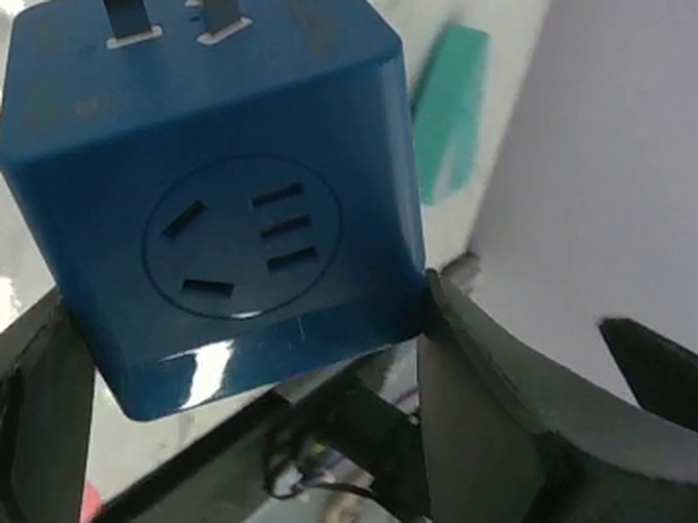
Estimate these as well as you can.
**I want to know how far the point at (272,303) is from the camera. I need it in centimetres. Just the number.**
12

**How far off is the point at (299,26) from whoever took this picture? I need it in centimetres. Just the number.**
11

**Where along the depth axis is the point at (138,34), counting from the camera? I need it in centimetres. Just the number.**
11

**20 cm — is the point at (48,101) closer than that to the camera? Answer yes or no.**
yes

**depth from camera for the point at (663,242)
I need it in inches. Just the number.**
33

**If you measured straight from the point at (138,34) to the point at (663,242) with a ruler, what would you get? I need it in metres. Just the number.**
0.80

